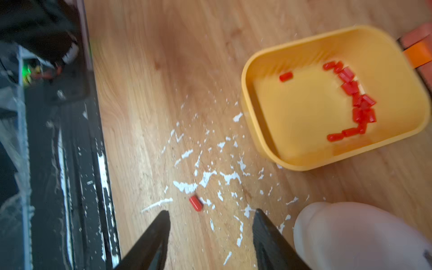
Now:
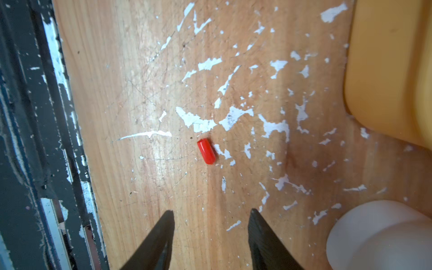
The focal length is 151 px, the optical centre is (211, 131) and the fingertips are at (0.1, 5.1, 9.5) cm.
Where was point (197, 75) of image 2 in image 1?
[182, 161]
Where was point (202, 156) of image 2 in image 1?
[193, 208]
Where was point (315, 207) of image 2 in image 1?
[275, 222]
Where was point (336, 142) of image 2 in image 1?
[267, 175]
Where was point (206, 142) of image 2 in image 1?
[194, 198]
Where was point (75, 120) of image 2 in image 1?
[111, 208]
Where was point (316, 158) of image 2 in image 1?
[261, 188]
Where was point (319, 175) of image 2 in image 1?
[267, 199]
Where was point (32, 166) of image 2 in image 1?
[76, 254]
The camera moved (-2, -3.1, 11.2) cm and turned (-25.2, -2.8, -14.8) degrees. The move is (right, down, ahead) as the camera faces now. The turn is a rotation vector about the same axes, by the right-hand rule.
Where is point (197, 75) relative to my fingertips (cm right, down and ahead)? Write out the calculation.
Same point in image 1: (182, 161)
Lens distortion: small, but non-square pixels can throw off triangulation
Estimated depth ≈ 13.4 cm
Right of the camera ≈ -1.2 cm
Down from the camera ≈ -4.7 cm
From the fingertips = (right, down, depth) − fingertips = (-1.2, -4.7, 13.4) − (0.1, 5.1, 9.5) = (-1.3, -9.8, 3.9) cm
Between the fingers? no
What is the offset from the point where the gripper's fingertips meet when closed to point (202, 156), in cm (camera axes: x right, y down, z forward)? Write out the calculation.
Same point in image 1: (193, 208)
Lens distortion: small, but non-square pixels can throw off triangulation
Estimated depth ≈ 15.0 cm
Right of the camera ≈ -0.9 cm
Down from the camera ≈ 2.2 cm
From the fingertips = (right, down, depth) − fingertips = (-0.9, 2.2, 15.0) − (0.1, 5.1, 9.5) = (-1.0, -2.9, 5.5) cm
Between the fingers? no
